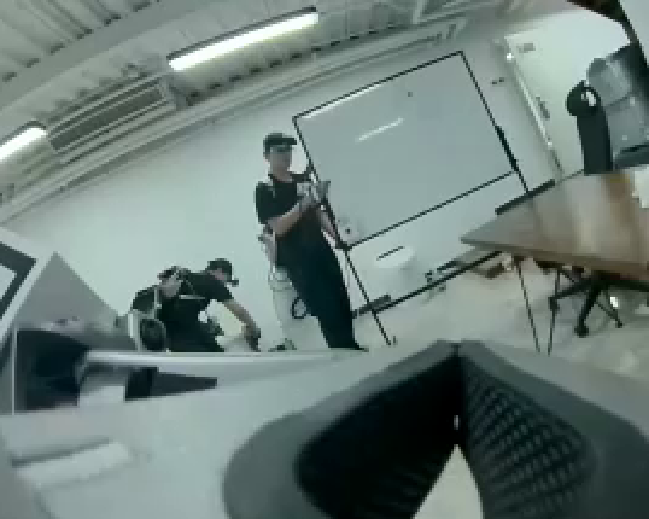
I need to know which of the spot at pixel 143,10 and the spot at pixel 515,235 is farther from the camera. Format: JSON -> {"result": "spot at pixel 143,10"}
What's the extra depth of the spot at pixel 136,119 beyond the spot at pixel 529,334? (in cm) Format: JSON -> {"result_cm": 138}
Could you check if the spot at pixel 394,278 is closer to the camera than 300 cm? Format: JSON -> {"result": false}
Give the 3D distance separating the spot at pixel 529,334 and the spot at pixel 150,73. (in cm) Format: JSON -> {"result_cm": 354}
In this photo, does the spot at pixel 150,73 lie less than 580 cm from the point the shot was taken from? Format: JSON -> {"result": true}
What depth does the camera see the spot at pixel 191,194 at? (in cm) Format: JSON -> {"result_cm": 394}
